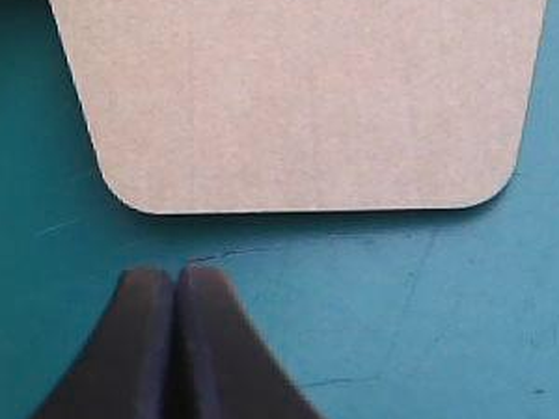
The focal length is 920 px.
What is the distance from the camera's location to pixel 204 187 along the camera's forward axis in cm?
29.8

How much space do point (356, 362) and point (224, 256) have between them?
0.050 m

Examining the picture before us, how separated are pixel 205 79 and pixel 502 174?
98 millimetres

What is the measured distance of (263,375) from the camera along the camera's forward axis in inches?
3.71

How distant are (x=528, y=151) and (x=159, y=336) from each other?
0.214 m

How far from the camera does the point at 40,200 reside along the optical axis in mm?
303

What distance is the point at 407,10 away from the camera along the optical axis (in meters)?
0.309

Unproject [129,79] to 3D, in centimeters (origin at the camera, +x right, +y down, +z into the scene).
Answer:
(-5.1, -4.4, 31.1)

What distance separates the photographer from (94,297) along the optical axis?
0.293m

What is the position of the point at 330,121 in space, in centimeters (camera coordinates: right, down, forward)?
(1.7, -2.8, 30.0)

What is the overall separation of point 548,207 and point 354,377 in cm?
7.6

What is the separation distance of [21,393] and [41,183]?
0.222ft

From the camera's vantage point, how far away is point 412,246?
0.288 meters

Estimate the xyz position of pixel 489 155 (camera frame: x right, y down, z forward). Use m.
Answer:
(0.063, -0.017, 0.291)

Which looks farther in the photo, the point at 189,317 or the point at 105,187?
the point at 105,187

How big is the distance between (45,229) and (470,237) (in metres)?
0.133

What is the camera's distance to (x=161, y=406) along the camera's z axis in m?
0.092

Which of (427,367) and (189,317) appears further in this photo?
(427,367)

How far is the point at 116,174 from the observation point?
301 millimetres

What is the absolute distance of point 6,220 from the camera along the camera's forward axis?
0.993 feet
